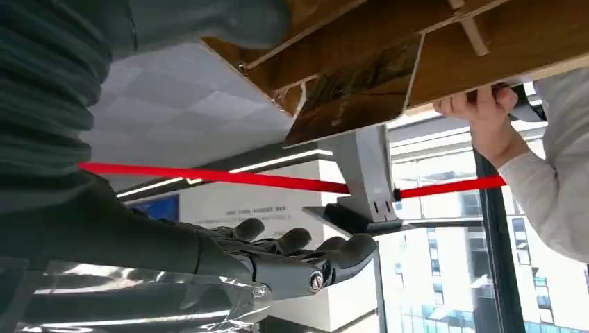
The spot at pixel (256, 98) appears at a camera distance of 230.4 cm.
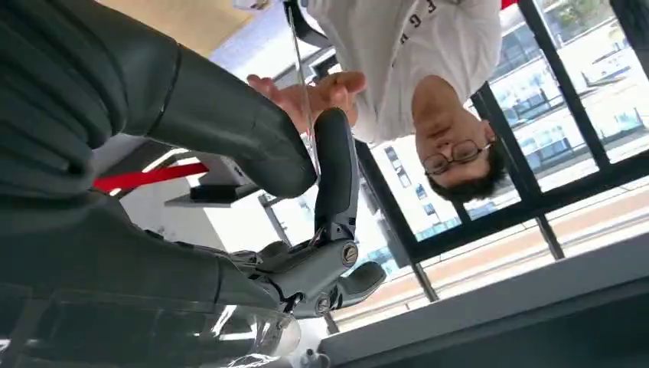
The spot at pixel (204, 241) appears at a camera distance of 309.7 cm.
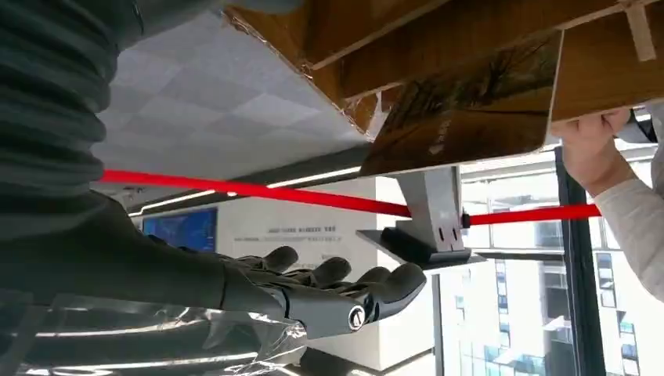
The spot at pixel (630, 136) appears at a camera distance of 84.0 cm.
